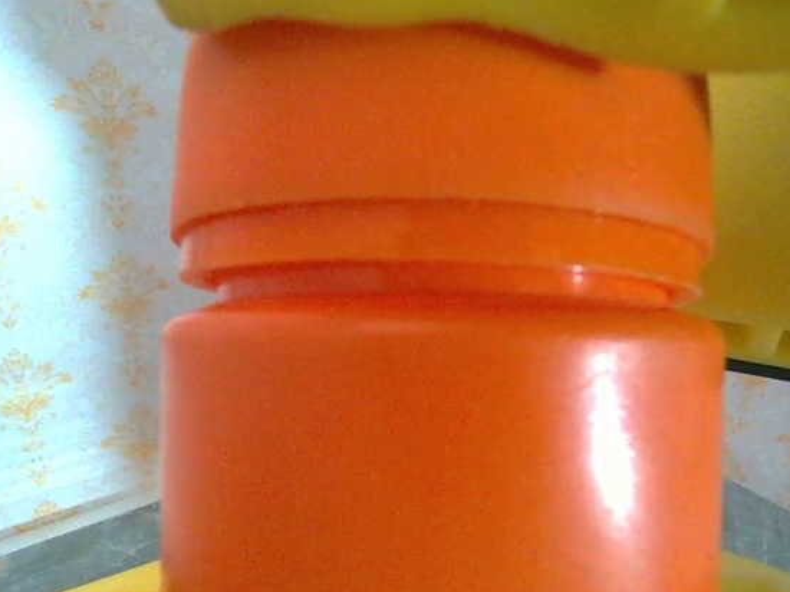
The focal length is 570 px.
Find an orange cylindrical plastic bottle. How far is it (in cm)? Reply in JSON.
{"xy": [440, 431], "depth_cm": 4.5}
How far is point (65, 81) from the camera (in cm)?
34.8
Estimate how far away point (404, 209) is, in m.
0.047
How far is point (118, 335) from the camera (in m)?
0.420
